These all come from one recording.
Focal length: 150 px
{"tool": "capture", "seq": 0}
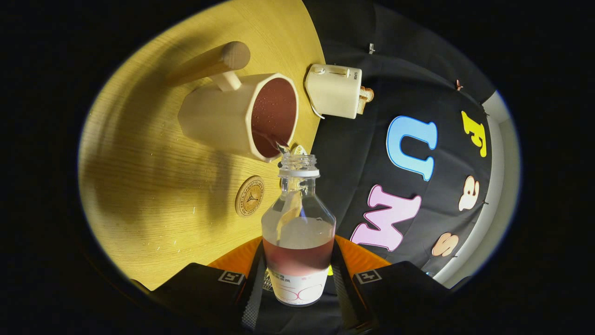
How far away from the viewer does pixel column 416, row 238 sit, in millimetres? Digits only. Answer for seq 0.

557

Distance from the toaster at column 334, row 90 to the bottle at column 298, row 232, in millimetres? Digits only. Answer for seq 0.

399

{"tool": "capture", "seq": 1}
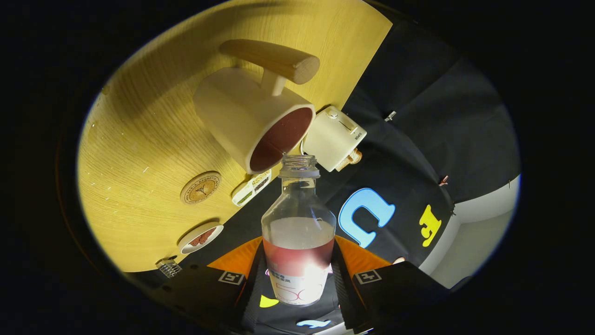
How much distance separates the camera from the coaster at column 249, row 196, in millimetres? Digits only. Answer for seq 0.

264

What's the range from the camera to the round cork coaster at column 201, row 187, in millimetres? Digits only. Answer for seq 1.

222

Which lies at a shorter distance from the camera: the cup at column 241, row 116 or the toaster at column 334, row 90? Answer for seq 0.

cup

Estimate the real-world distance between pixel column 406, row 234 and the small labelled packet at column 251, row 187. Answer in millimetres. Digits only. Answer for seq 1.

920

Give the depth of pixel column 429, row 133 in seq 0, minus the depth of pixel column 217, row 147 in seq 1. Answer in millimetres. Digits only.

335

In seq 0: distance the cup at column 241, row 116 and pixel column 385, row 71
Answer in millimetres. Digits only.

987

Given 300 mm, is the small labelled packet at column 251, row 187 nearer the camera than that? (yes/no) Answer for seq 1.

no

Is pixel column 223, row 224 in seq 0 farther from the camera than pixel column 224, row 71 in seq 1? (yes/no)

yes

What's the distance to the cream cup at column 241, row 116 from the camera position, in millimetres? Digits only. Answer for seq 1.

88

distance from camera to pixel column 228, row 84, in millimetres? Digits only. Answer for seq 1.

96

